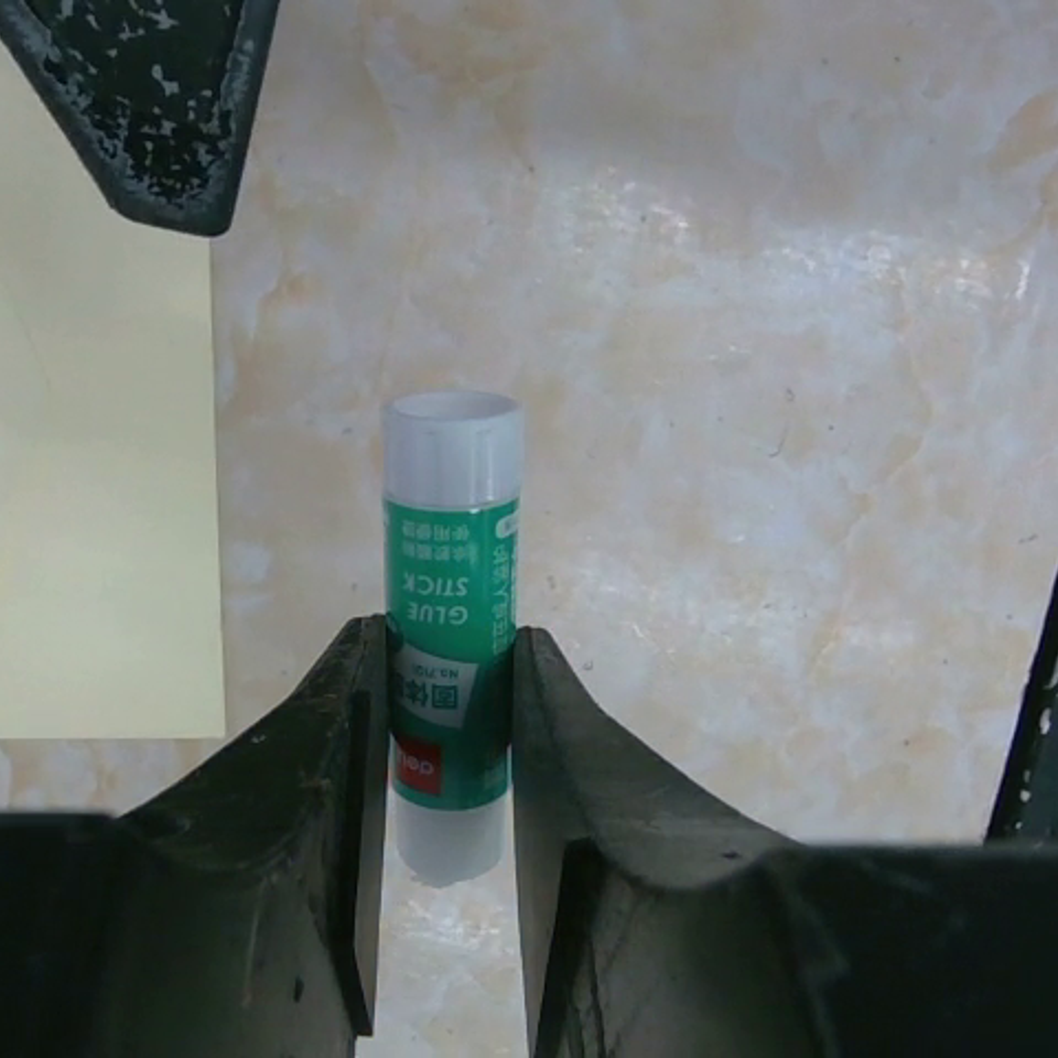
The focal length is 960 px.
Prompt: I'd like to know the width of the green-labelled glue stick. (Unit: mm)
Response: 17 millimeters or so.

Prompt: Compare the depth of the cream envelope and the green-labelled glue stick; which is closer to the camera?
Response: the green-labelled glue stick

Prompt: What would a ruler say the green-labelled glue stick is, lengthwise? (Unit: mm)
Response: I'd say 75 millimeters.

